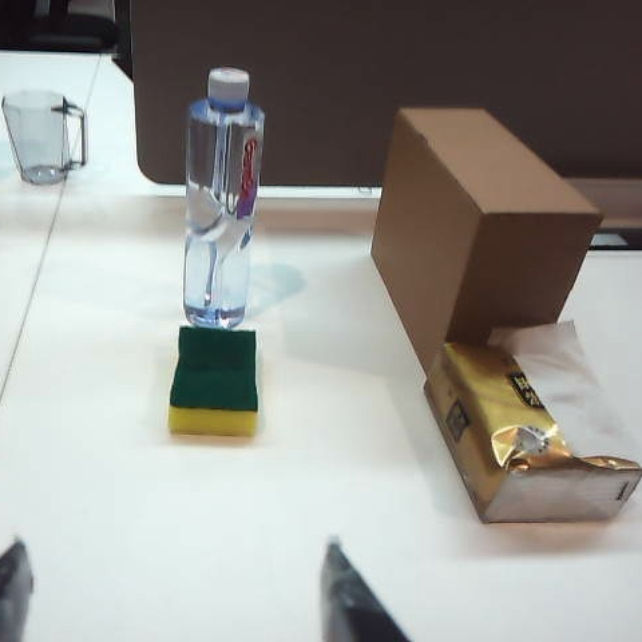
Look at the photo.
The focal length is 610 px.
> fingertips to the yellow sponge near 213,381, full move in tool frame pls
left: 11mm; down: 202mm; forward: 344mm
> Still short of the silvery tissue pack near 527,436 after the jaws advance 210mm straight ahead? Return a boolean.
true
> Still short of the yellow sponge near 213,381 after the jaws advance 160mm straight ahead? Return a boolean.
true
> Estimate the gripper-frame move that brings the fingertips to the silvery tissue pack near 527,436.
right: 206mm; down: 189mm; forward: 262mm
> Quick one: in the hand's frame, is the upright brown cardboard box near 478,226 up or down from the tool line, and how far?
down: 76mm
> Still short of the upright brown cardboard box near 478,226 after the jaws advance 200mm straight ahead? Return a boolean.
true
